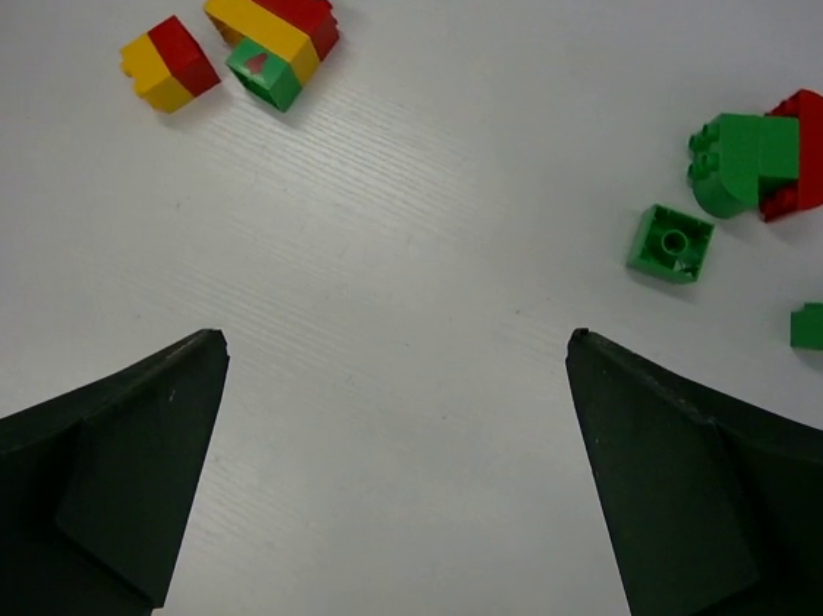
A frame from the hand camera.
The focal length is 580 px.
Q: Which side of the green lego at (672,239) is the green brick at (262,73) on in the image, left or right?
[A] right
[B] left
A: B
Q: Moving the gripper 6.1 cm ahead, are its fingertips left short of the green lego at (672,239)?
[A] Yes
[B] No
A: A
Q: Tell me whether the green brick at (262,73) needs to go down or up in the image to reach the green lego at (672,239).
[A] down
[B] up
A: A
